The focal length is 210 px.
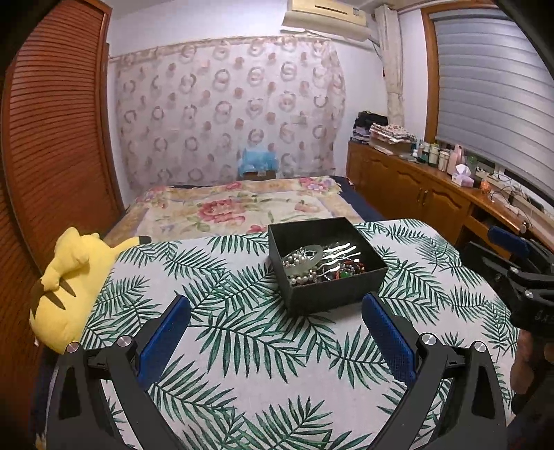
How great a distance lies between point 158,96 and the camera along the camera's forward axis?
146.1 cm

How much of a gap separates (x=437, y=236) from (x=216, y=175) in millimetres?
2005

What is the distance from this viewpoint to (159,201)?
3.856 feet

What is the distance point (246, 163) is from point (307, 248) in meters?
1.855

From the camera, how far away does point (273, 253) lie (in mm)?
301

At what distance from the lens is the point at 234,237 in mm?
386

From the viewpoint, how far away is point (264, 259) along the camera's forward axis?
1.113 ft

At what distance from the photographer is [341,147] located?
211.7 cm

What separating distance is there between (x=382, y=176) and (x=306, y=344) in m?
1.820

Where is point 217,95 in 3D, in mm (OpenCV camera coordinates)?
(-556, -1314, 1617)

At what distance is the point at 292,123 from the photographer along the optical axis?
1.895 metres

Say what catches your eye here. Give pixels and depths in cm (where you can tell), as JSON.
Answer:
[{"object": "yellow plush toy", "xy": [69, 284]}, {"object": "floral bedspread", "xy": [235, 204], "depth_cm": 118.2}, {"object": "palm-leaf cloth", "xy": [242, 346], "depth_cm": 21.1}, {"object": "open black box", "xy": [325, 267], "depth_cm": 28.3}]

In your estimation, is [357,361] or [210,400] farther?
[357,361]

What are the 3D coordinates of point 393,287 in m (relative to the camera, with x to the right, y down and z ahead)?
(0.176, 0.078, 0.280)

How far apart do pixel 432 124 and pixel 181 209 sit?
2130 millimetres

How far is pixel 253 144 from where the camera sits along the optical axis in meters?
1.959

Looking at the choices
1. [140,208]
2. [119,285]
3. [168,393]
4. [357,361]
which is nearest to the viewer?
[168,393]

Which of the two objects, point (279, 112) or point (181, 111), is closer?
point (181, 111)
